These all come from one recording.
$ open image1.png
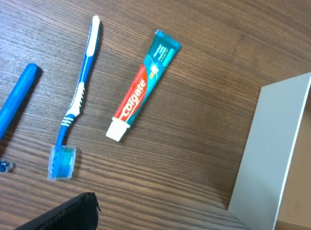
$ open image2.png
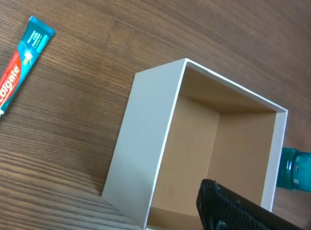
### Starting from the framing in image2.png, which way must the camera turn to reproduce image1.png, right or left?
Left

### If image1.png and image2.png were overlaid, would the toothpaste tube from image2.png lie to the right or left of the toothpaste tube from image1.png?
Left

